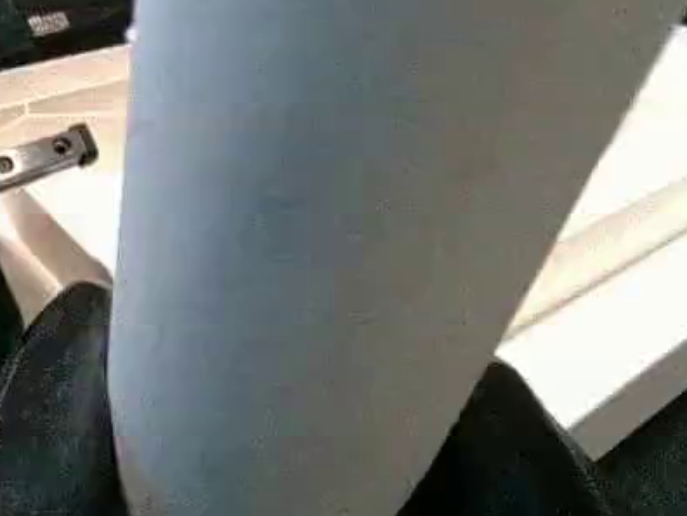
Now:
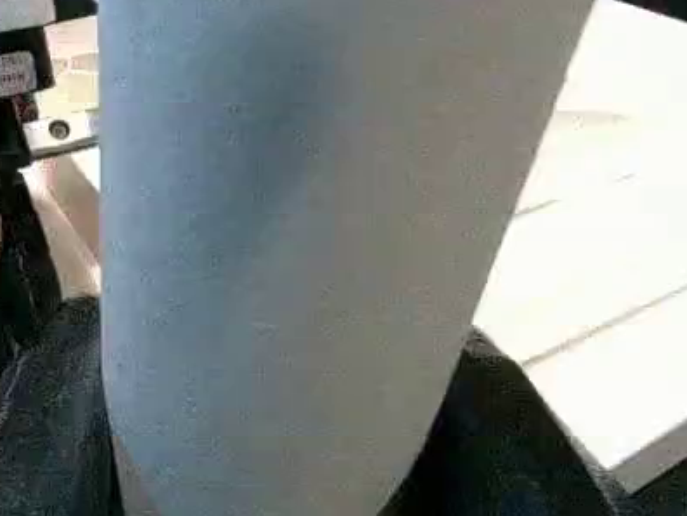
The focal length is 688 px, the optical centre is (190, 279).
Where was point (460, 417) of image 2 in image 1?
on the gripper
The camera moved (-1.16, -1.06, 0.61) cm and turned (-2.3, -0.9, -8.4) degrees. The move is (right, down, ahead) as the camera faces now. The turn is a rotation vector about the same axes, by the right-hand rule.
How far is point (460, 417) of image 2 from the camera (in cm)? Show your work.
Same point in image 1: it moves with the camera, so can't triangulate
Estimated depth ≈ 7.0 cm
